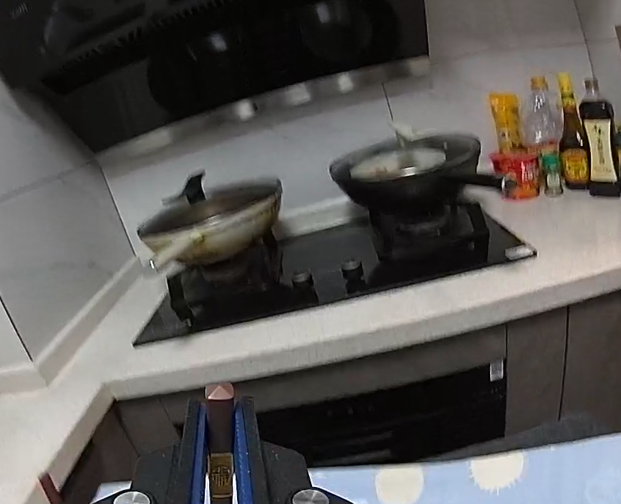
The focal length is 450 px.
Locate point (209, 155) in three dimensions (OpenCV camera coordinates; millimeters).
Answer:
(-258, -256, 1162)

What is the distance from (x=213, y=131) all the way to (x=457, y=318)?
2.592 feet

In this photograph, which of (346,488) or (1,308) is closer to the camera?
(346,488)

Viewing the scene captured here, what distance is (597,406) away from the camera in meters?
0.732

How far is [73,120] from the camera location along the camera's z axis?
3.205ft

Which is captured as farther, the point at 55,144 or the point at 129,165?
the point at 129,165

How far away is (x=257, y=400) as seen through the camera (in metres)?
0.712

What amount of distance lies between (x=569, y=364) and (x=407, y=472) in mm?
449

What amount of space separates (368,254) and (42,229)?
0.679 meters

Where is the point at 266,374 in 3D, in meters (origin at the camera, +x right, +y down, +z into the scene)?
(-0.065, 0.189, 0.684)

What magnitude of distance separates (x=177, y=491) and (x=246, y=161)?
3.727 ft

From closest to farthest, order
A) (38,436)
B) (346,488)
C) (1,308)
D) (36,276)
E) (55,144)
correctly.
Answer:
(346,488) < (38,436) < (1,308) < (36,276) < (55,144)

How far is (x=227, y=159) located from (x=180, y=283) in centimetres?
40.5

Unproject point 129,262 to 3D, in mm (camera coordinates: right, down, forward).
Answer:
(-501, 23, 1198)

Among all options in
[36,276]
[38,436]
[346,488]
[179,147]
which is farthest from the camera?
[179,147]

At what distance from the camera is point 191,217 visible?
2.809 feet

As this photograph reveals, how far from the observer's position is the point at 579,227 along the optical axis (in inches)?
31.27

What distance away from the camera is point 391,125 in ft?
3.726

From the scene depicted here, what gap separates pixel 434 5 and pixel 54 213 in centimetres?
106.4

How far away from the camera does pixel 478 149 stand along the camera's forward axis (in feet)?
2.759

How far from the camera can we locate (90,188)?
3.527ft

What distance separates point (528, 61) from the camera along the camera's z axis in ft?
3.510

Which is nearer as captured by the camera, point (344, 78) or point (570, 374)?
point (570, 374)
